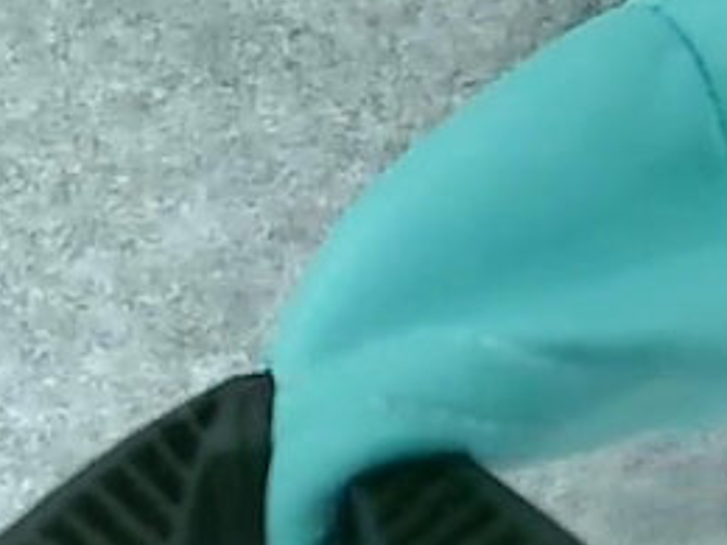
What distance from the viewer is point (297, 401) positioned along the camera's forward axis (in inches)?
4.96

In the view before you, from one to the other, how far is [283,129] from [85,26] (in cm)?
4.5

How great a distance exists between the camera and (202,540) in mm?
113

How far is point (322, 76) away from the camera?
0.783 feet

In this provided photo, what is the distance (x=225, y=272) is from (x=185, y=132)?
0.093 ft

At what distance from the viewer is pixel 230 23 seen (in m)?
0.240

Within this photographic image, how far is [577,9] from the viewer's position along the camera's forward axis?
229 millimetres

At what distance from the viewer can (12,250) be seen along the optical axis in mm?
253

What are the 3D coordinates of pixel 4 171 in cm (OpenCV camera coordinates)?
(-7.2, -2.0, 25.1)

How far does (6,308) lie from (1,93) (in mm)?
43

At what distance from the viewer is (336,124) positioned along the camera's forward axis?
239 mm

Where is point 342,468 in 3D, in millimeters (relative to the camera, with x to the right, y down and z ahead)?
(-2, 18, 120)

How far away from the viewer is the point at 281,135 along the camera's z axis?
0.241 metres

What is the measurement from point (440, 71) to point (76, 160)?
0.244ft

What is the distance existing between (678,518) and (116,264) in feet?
0.386

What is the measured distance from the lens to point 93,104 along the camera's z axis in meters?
0.247

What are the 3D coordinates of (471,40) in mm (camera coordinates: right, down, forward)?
(20, -43, 233)
